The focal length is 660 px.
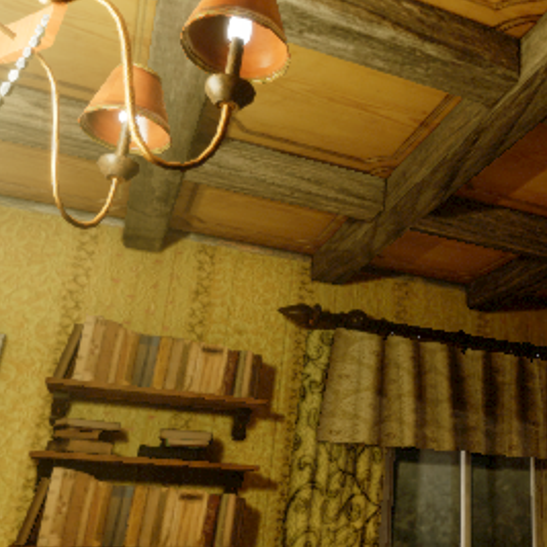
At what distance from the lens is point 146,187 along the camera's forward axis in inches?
93.5

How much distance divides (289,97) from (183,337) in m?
1.32

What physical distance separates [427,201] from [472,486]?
5.34ft

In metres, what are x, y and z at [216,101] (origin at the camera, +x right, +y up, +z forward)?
(-0.07, 0.24, 0.95)

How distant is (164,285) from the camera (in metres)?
2.97

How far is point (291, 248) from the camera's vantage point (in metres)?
3.12

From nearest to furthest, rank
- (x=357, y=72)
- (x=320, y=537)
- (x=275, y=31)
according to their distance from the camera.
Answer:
(x=275, y=31) < (x=357, y=72) < (x=320, y=537)

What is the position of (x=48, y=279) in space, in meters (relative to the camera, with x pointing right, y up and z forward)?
(-0.87, -0.02, 2.87)

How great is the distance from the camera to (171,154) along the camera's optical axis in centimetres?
212

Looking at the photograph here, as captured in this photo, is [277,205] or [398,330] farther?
[398,330]

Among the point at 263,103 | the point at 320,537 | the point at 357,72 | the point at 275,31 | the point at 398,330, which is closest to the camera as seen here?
the point at 275,31

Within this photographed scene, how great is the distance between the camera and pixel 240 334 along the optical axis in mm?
2978

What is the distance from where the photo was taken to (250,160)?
2233 mm

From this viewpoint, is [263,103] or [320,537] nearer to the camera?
[263,103]

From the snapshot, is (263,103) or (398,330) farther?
(398,330)

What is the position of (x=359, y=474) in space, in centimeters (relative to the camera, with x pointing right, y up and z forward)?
(38, -84, 273)

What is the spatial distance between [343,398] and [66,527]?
43.4 inches

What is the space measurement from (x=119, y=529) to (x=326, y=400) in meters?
0.89

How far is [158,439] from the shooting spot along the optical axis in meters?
2.78

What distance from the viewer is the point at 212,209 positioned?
2801mm

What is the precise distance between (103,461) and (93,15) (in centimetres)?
155

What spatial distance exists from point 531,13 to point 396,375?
1.76 m

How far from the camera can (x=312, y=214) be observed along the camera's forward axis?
271cm
